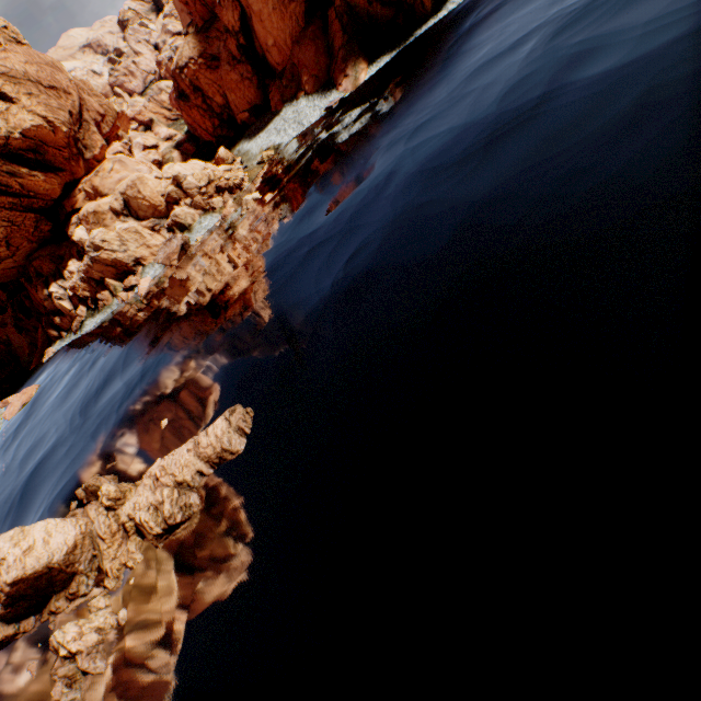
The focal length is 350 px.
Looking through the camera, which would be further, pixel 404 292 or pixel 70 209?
pixel 70 209

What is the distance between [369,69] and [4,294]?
242 feet

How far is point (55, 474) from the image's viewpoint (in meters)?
21.3

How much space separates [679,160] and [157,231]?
154ft

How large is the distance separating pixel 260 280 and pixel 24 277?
58400 mm

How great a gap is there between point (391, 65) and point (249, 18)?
89.2 feet

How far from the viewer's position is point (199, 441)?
1307 cm

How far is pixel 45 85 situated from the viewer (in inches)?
1702

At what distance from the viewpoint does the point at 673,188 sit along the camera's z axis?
884 cm

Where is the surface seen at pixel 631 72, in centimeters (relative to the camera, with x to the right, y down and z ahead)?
(1009, -997, 1259)

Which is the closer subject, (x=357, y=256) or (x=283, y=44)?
(x=357, y=256)

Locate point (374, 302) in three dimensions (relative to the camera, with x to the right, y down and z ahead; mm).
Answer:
(884, -1789, 13164)

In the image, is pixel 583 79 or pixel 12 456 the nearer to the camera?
pixel 583 79

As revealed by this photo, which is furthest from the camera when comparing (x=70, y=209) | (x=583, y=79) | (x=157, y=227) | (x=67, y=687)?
(x=70, y=209)

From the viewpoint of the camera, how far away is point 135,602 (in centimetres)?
1094

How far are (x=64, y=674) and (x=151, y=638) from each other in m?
3.27

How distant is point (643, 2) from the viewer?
15062 millimetres

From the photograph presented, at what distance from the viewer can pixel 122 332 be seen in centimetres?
3328

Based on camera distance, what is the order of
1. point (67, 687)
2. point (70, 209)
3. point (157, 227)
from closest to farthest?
point (67, 687), point (157, 227), point (70, 209)

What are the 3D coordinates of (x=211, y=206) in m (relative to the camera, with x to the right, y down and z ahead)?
(-16.10, -16.73, 40.72)

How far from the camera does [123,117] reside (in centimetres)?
7000

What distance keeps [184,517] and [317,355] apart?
7.05 meters

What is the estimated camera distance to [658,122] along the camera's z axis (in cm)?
1046
